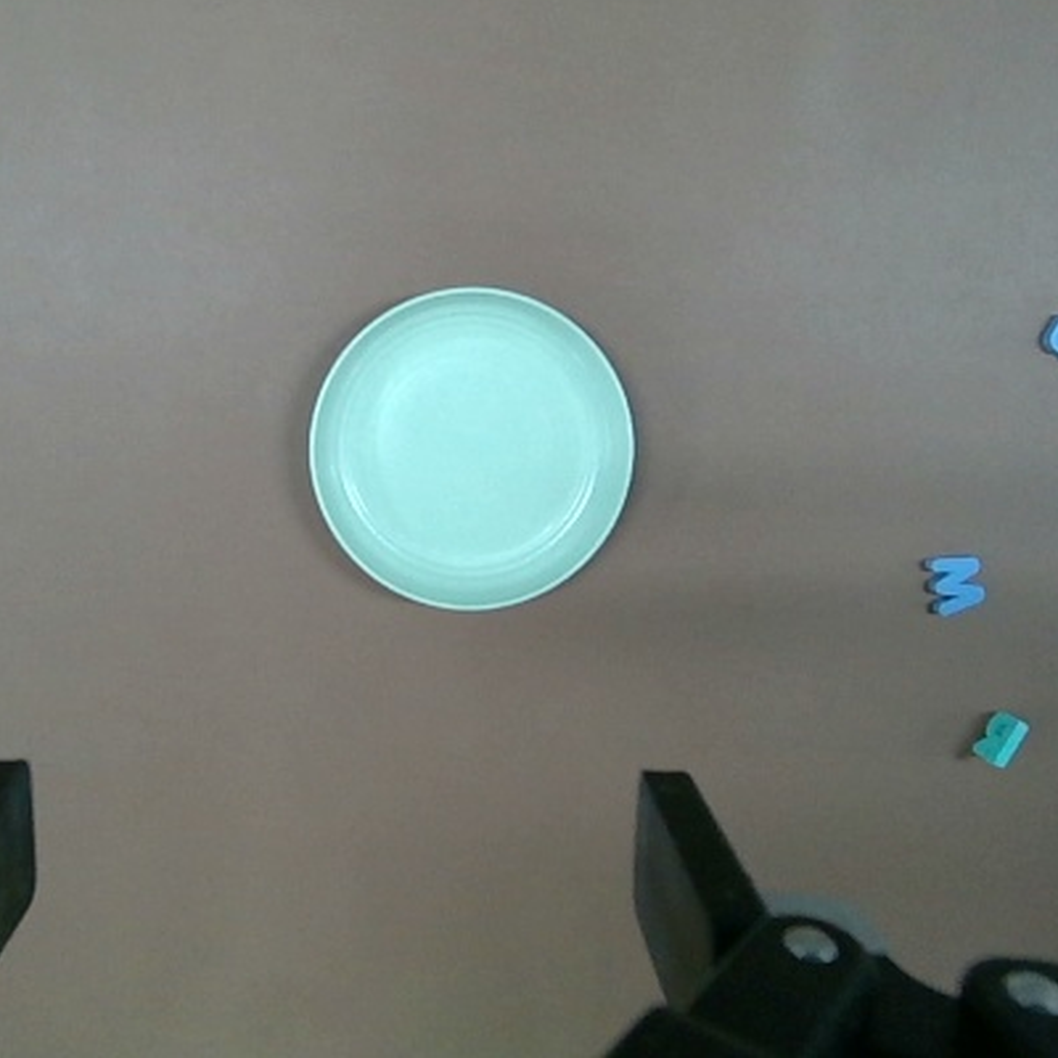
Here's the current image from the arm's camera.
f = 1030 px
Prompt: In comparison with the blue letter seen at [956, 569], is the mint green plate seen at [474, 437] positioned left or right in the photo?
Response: left

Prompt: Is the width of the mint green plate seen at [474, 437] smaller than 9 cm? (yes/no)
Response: No.

